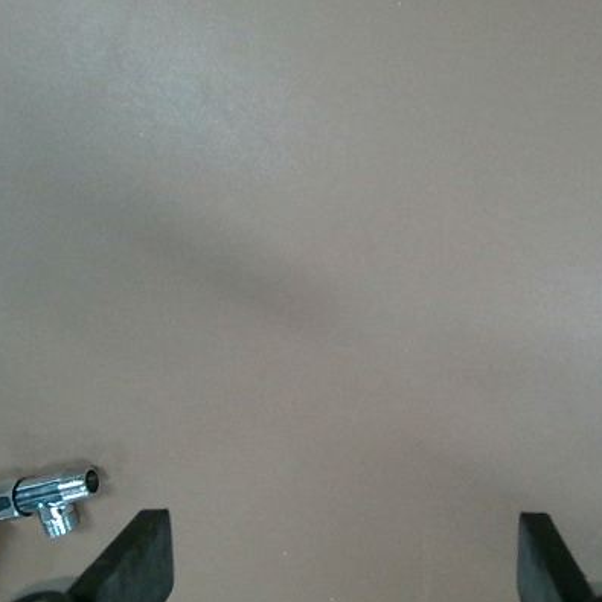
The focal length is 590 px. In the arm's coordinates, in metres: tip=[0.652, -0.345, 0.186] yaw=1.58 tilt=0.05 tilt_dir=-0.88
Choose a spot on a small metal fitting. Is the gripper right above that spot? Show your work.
Small metal fitting: at (49, 497)
Where the gripper would land: (376, 388)
Gap right in the image ~ -0.200 m
Gap up in the image ~ -0.063 m
Image right, in the arm's axes = (cos(yaw), sin(yaw)) = (cos(1.58), sin(1.58)) = (-0.009, 1.000)
Image up, in the arm's axes = (-sin(yaw), cos(yaw)) = (-1.000, -0.009)
Move = gap right * image right + gap up * image up = -0.200 * (-0.009, 1.000) + (-0.063) * (-1.000, -0.009) = (0.065, -0.199) m
Target = tip + move = (0.652, -0.345) + (0.065, -0.199) = (0.717, -0.544) m
Distance to move = sqrt(0.065**2 + (-0.199)**2) = 0.209 m
Lined up (within 0.02 m)? 0.209 >= 0.02, so no
